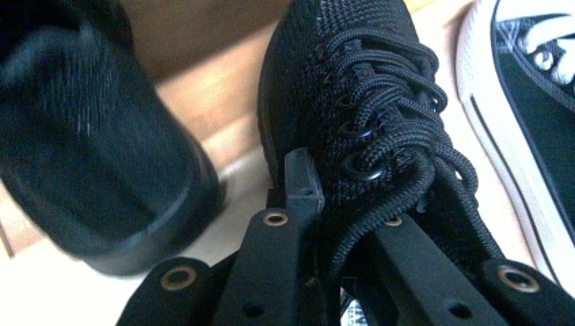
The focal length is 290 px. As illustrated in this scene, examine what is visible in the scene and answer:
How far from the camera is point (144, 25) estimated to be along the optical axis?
22.4cm

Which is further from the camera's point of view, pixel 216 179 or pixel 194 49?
pixel 194 49

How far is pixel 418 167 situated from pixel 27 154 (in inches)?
4.49

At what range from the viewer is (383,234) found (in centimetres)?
7.0

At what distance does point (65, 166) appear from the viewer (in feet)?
0.315

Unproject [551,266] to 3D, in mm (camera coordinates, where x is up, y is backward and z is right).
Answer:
(-65, -181, 164)

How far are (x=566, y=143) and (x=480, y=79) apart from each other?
0.214 feet

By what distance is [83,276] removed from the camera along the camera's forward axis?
166 millimetres

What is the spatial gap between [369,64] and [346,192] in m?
0.049

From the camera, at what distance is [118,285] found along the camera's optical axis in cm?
16.5

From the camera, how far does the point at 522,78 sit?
19.4 centimetres

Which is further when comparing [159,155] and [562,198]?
[562,198]

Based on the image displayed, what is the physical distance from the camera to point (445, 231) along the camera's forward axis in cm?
8.4

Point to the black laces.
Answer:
[387,128]

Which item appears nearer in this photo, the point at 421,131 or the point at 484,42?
the point at 421,131

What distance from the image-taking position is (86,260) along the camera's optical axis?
5.29 inches

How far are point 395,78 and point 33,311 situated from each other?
0.707 ft

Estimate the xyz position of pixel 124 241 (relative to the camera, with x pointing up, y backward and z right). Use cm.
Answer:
(-3.5, -12.9, -7.2)
